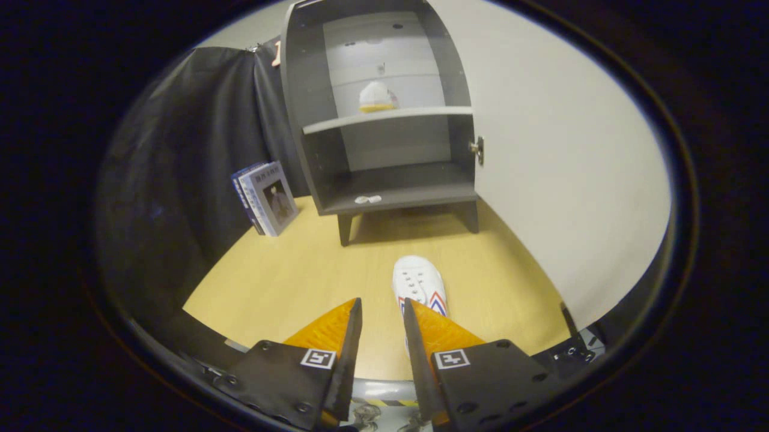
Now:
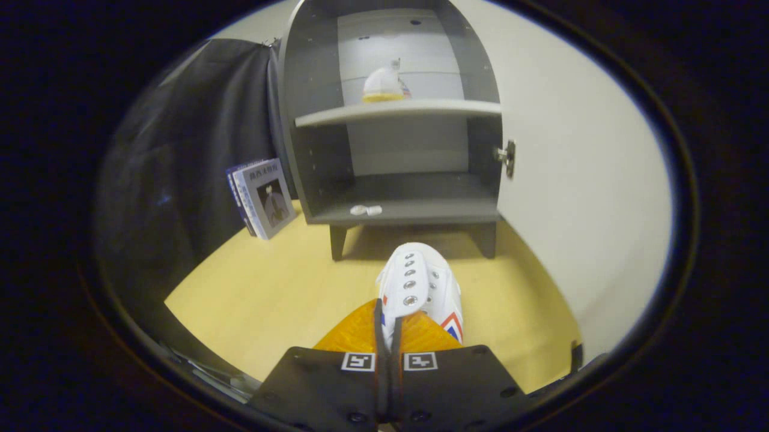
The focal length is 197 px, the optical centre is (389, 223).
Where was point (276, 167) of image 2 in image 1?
[277, 169]
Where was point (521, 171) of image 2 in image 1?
[489, 162]
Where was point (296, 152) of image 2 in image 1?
[306, 156]
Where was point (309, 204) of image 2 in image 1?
[320, 198]
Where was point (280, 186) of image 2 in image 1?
[282, 187]
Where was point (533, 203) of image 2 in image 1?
[500, 184]
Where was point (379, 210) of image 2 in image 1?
[379, 198]
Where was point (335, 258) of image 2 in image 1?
[343, 244]
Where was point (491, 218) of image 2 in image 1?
[471, 198]
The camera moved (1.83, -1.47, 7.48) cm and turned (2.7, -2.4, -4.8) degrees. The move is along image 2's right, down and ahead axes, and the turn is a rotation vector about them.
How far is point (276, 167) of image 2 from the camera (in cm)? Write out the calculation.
Same point in image 1: (277, 169)
Lens distortion: too large to triangulate
Depth ≈ 52.3 cm
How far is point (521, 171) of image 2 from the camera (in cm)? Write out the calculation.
Same point in image 1: (489, 162)
Lens distortion: too large to triangulate
Depth ≈ 20.1 cm
